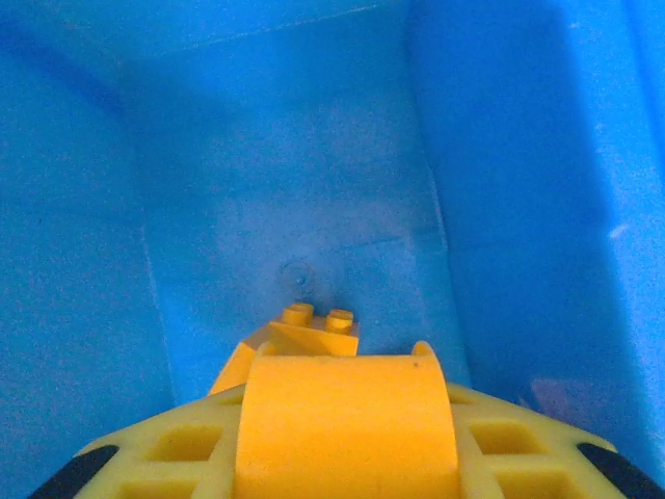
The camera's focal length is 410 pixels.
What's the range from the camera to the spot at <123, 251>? 15.6 centimeters.
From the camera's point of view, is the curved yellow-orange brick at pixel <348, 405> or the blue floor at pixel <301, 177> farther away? The blue floor.
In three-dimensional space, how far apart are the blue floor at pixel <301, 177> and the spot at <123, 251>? 7.6 centimeters.
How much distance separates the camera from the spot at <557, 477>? 5.7 centimeters.
